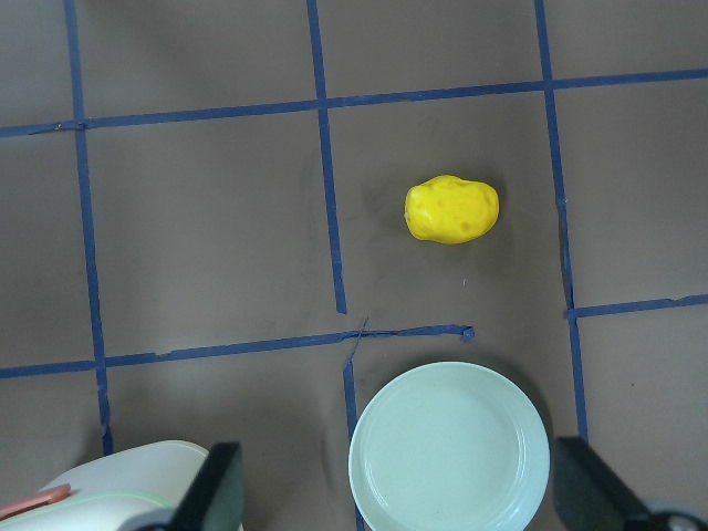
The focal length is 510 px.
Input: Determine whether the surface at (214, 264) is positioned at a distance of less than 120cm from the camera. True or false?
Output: True
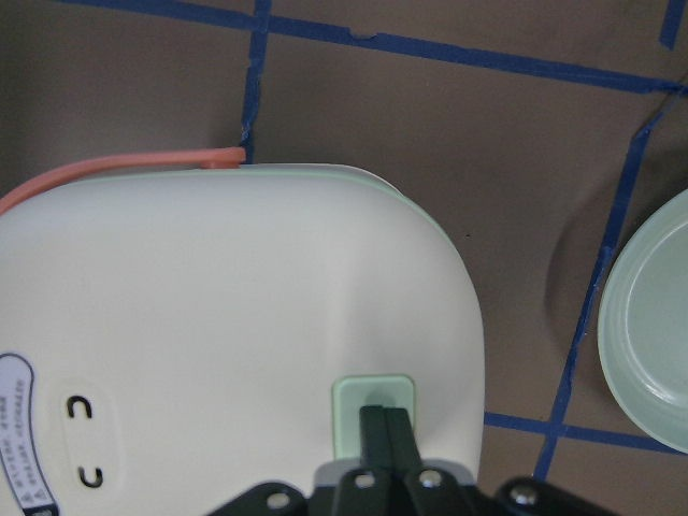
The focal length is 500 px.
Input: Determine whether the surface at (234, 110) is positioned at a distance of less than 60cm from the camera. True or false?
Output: True
